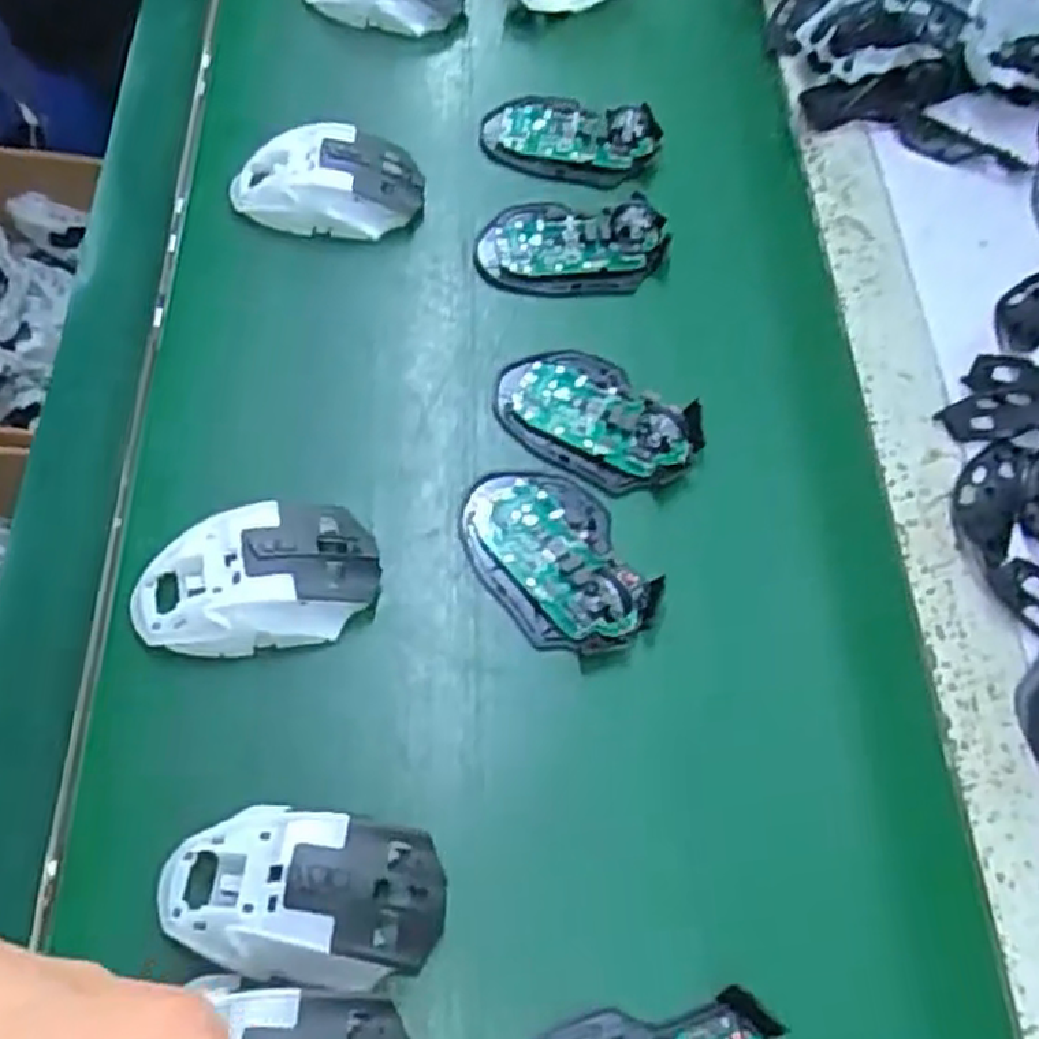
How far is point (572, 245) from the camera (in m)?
0.619
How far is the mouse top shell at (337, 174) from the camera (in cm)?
64.0
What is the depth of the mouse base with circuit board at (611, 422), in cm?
56.6
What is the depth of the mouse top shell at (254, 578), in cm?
50.0
